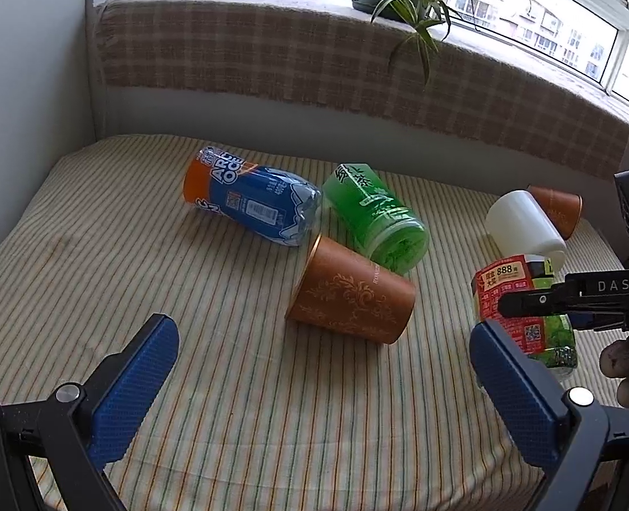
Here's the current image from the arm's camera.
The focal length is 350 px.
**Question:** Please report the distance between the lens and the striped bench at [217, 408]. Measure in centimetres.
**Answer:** About 22.0 centimetres.

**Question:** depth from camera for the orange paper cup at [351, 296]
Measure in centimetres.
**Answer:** About 24.2 centimetres.

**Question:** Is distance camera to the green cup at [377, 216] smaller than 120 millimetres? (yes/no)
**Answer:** No.

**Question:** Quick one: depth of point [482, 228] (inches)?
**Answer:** About 16.7 inches.

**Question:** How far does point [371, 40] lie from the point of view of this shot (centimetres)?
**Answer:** About 39.2 centimetres.

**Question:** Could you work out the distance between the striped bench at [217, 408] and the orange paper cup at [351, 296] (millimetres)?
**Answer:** About 122 millimetres.

